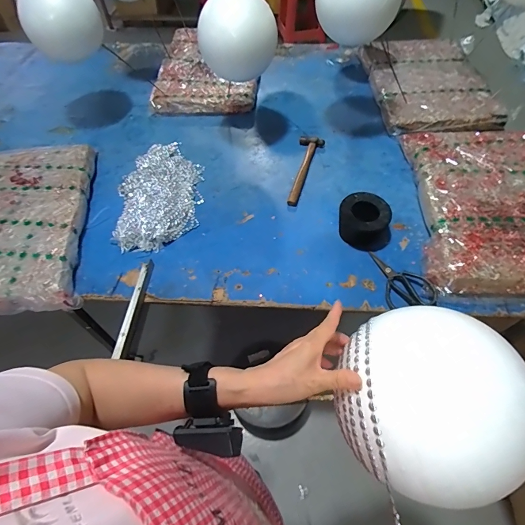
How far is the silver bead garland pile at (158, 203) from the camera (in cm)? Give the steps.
Edge pixels: (157, 144), (157, 251)
Real size ≈ 29.2 cm
Size in the image = 251 − 144 = 107 px
Focal length ≈ 340 px
Distance from the camera = focal length × real size / size in the image = 340 × 29.2 / 107 = 92.8 cm
